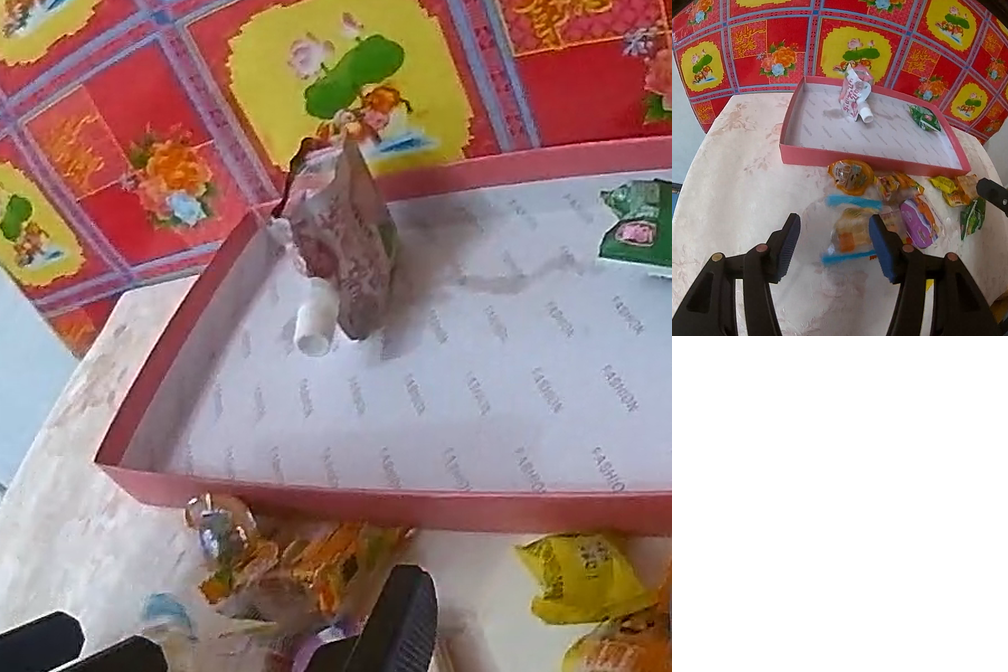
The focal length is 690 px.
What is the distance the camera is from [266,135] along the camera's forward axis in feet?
1.129

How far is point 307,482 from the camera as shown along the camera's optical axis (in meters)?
0.261

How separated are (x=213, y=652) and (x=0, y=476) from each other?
974 millimetres

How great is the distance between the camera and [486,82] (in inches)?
10.98

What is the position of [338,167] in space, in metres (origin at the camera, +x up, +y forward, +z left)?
(0.068, 0.277, 0.001)

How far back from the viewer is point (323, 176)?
0.276 meters

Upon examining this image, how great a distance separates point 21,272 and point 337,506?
410 millimetres

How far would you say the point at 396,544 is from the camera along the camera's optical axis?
0.218 meters

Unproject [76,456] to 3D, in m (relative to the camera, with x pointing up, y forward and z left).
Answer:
(-0.061, 0.363, 0.148)

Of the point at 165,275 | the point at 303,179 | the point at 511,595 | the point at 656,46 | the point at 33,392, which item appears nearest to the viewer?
the point at 511,595

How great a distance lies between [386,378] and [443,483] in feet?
0.202

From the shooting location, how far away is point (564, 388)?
0.230m

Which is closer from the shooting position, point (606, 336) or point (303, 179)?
point (606, 336)

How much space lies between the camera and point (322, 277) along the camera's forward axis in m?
0.276

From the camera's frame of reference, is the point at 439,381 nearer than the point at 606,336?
No

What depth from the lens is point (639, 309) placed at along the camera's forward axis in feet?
0.782

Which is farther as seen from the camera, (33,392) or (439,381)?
(33,392)

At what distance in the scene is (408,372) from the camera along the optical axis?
0.274 metres

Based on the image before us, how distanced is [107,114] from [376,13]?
0.574ft

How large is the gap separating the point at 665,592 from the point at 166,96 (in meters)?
0.327

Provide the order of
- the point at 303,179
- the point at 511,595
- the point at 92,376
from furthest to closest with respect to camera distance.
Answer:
the point at 92,376
the point at 303,179
the point at 511,595

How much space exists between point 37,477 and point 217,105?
222 mm

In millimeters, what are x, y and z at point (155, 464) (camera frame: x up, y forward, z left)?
(-57, 313, 87)
